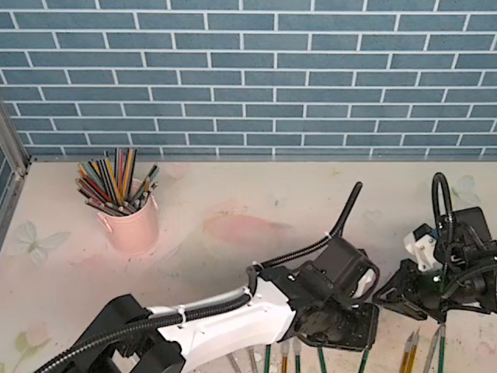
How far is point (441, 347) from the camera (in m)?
0.96
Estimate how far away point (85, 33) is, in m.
1.04
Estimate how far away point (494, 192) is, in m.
1.20
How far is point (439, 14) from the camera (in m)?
1.01
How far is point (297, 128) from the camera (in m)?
1.21
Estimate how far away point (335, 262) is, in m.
0.72
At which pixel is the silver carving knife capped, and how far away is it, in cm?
(429, 367), 93.3 cm
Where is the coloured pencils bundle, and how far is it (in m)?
(106, 183), 1.003 m
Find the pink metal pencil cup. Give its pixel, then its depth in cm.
(138, 233), 103.4 cm
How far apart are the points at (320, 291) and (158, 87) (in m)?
0.60
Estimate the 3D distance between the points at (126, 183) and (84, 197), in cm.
9.8
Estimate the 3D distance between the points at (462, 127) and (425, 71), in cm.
17.5
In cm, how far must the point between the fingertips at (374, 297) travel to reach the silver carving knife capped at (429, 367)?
14.6
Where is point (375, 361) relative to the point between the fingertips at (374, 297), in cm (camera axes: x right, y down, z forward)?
0.4, 10.9, 1.4
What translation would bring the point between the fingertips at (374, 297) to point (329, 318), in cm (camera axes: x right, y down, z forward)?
-9.2, 0.1, -18.1
